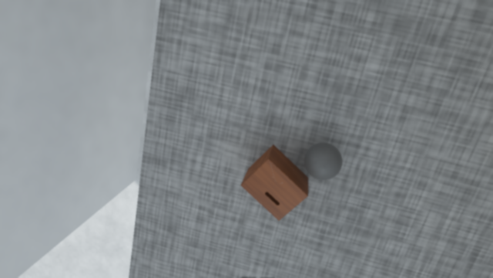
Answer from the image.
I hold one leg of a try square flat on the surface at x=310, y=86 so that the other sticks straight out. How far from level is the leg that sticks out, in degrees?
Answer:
About 90°
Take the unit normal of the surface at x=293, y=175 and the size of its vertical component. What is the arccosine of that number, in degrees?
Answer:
About 89°
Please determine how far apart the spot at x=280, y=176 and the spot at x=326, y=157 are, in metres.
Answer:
About 0.054 metres
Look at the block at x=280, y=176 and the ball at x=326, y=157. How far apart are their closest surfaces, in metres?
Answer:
About 0.011 metres
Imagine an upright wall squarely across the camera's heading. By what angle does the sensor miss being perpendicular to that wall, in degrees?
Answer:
About 20°
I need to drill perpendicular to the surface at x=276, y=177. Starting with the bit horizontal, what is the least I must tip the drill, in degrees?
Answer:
About 90°
